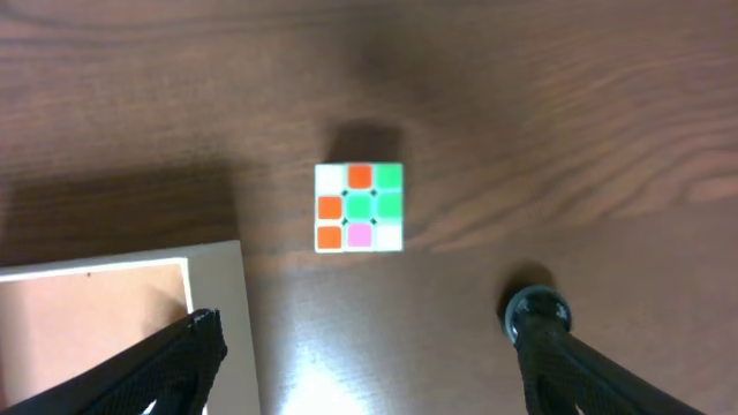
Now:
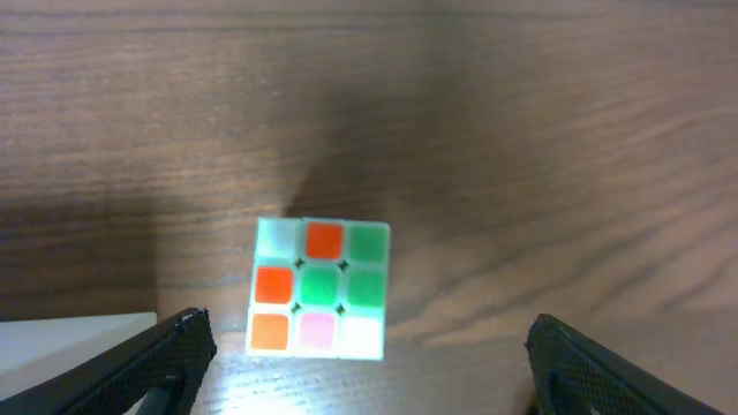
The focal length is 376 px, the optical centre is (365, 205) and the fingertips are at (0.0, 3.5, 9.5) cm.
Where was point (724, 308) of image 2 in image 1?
[646, 214]
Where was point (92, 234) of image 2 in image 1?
[187, 188]
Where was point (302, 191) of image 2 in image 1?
[335, 147]
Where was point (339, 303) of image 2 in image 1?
[372, 217]
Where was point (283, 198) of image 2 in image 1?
[321, 153]
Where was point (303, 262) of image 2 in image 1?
[347, 192]
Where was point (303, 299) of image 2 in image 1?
[349, 215]
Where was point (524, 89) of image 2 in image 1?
[497, 57]
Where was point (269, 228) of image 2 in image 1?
[323, 171]
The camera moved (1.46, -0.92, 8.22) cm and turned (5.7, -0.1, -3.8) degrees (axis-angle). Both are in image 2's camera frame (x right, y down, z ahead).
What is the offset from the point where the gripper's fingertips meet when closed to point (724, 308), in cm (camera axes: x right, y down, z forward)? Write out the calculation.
In image 1: (646, 214)
Lens distortion: small
Corrected for the turn = (646, 214) rotated by (-5.7, 0.1, 3.8) degrees = (647, 271)
Parallax in x = 647 - 724 = -77 px
Pixels from centre = 647 - 365 = 282 px
Depth = (focal length * move right - pixels from centre * move ahead) / parallax = (376 * 1.46 - 282 * 8.22) / (-77) = (548.96 - 2318.04) / (-77) = -1769.08 / (-77) = 23.0 cm
Right of the camera ≈ 22.3 cm
Down from the camera ≈ 6.4 cm
Offset = (right, down, depth) - fingertips = (22.3, 6.4, 23.0) - (0.0, 3.5, 9.5) = (22.3, 2.9, 13.5) cm
Between the fingers? no
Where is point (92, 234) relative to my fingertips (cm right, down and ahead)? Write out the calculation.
In image 1: (187, 188)
Lens distortion: small
Corrected for the turn = (187, 188) rotated by (-5.7, 0.1, 3.8) degrees = (188, 214)
Parallax in x = 188 - 92 = 96 px
Pixels from centre = 188 - 365 = -177 px
Depth = (focal length * move right - pixels from centre * move ahead) / parallax = (376 * 1.46 - (-177) * 8.22) / 96 = (548.96 - (-1454.94)) / 96 = 2003.9 / 96 = 20.9 cm
Right of the camera ≈ -15.4 cm
Down from the camera ≈ 1.6 cm
Offset = (right, down, depth) - fingertips = (-15.4, 1.6, 20.9) - (0.0, 3.5, 9.5) = (-15.4, -1.9, 11.4) cm
Between the fingers? no
